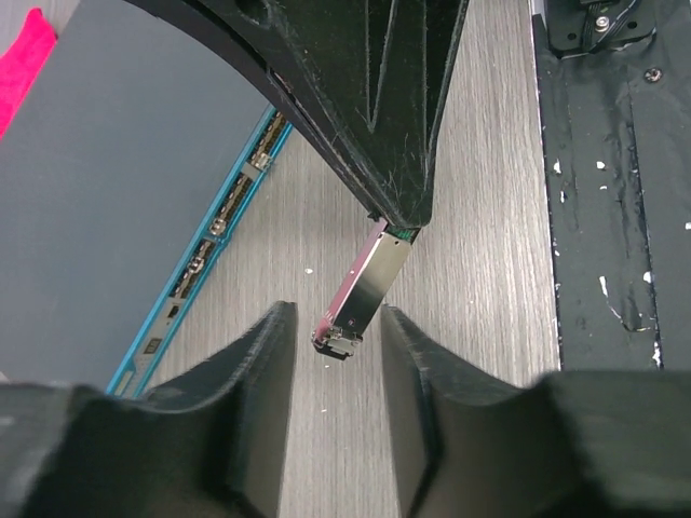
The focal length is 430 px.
Question: Point column 645, row 313 — depth?
Answer: Roughly 28.2 cm

Question: Is point column 140, row 244 further away from the camera than point column 610, row 239? Yes or no?
Answer: Yes

Question: Can you tell if point column 429, row 72 is closer to the camera than point column 659, row 348? Yes or no?
Answer: Yes

Question: How far off is point column 261, row 454 from whoever took this picture?
Answer: Roughly 8.2 cm

